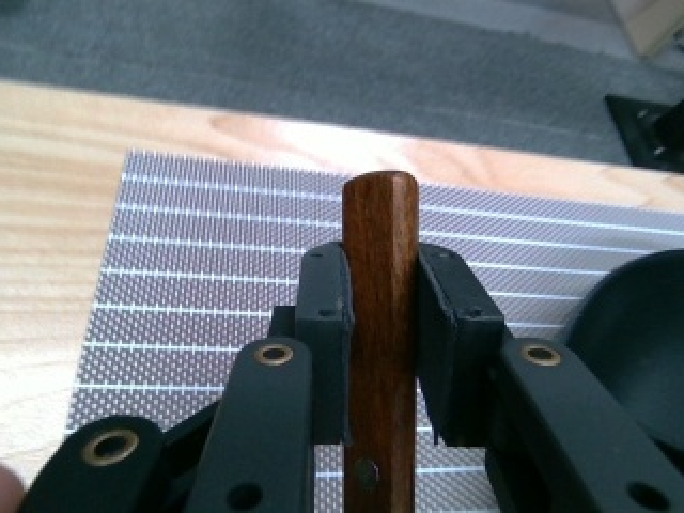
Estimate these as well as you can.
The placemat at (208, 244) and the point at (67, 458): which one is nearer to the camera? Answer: The point at (67, 458).
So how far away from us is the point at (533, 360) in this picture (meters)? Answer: 0.070 m.
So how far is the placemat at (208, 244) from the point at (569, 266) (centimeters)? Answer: 15.3 cm.
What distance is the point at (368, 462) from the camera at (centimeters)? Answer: 9.0 cm.
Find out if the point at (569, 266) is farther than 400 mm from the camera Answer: Nope.
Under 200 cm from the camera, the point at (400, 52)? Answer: Yep.
